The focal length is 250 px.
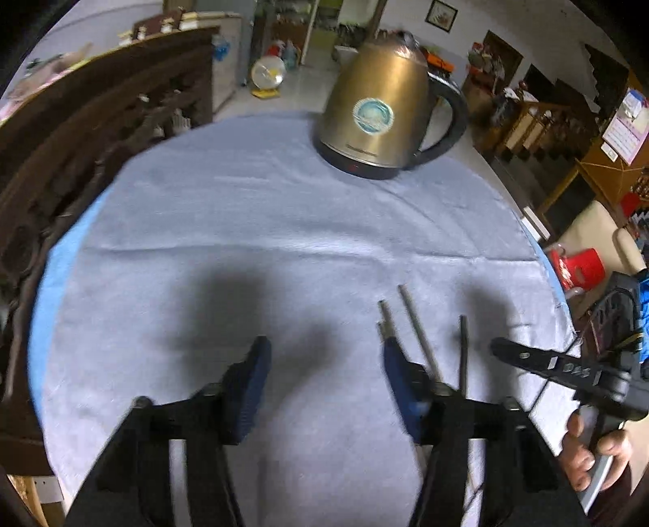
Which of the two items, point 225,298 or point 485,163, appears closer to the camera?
point 225,298

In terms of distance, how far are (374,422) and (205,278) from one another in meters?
0.199

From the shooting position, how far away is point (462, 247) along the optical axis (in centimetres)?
31.7

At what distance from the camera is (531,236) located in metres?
0.409

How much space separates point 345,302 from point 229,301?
107 mm

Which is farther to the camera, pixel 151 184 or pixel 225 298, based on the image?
pixel 151 184

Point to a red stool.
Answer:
(580,268)

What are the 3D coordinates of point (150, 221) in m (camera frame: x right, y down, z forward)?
(-0.203, -0.067, 0.234)

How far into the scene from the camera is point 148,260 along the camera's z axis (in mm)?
211

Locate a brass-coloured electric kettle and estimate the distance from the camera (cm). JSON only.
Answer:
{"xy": [377, 101], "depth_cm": 25.9}

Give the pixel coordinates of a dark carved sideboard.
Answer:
[81,122]

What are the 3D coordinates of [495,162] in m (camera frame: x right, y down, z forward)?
(1.966, -1.336, 2.138)

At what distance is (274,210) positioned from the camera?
0.278 meters

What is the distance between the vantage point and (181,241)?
231 millimetres

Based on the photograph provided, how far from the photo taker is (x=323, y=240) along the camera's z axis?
0.269 m

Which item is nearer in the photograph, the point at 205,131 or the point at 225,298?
the point at 225,298

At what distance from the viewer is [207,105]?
0.554 meters

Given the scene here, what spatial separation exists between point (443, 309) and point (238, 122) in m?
0.458

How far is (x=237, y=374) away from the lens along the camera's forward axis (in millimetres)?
86

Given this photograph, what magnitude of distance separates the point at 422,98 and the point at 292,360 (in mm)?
367
